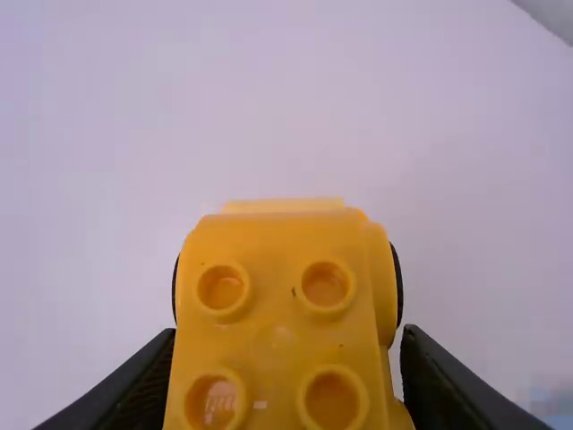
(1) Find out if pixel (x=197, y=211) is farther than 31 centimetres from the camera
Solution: No
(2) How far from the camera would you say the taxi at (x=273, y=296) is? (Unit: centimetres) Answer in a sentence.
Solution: The estimated depth of the taxi at (x=273, y=296) from the camera is 7.1 centimetres.
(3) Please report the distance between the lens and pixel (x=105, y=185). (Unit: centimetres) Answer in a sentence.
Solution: Looking through the camera, pixel (x=105, y=185) is about 21.4 centimetres away.
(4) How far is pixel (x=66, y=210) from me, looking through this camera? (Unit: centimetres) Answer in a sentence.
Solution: In this image, the depth of pixel (x=66, y=210) is roughly 21.0 centimetres.
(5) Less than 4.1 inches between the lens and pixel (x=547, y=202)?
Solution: No
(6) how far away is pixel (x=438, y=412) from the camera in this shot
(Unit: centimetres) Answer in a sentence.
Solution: The depth of pixel (x=438, y=412) is 7.1 centimetres.
